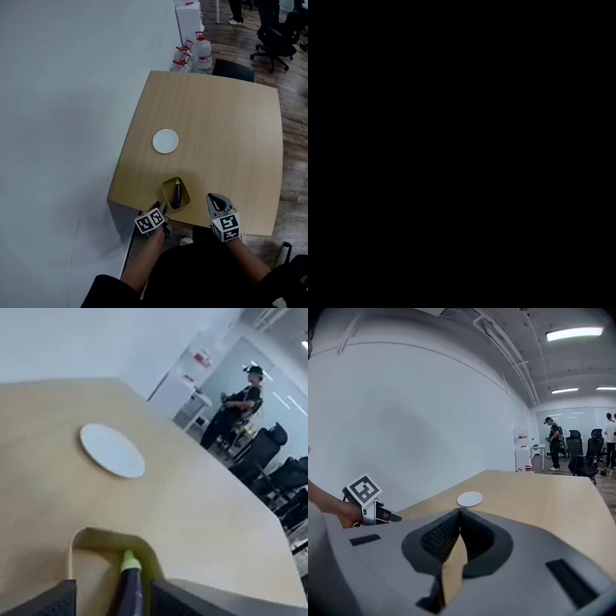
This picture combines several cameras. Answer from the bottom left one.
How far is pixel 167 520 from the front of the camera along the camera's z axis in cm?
40.0

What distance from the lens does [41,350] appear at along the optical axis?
408mm

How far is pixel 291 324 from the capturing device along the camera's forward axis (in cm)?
388.5

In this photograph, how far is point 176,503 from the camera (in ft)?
1.532

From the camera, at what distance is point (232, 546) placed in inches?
19.59

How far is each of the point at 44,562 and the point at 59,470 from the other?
14.8cm

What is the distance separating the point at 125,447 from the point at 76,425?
0.379 feet

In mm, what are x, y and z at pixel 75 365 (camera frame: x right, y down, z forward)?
(-214, -277, 570)

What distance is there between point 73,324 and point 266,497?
258.8cm

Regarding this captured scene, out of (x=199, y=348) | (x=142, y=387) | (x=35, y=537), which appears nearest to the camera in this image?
(x=35, y=537)

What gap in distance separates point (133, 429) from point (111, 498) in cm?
29.8

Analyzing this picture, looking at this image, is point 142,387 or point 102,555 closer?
point 102,555

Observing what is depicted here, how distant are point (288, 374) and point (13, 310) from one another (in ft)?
17.428

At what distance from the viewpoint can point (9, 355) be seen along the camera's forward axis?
335 millimetres

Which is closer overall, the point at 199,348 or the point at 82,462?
the point at 82,462

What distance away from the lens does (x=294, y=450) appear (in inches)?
185.49

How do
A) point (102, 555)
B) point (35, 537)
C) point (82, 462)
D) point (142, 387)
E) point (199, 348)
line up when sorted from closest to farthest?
point (35, 537) < point (102, 555) < point (82, 462) < point (142, 387) < point (199, 348)

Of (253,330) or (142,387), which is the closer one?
(142,387)

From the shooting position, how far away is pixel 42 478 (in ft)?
0.906

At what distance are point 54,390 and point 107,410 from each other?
154 mm

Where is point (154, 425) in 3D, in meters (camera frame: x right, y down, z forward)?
(0.001, -0.124, 0.748)

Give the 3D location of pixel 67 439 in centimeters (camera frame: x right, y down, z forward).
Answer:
(-15.3, -4.1, 37.4)

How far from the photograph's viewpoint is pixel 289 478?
2334 mm
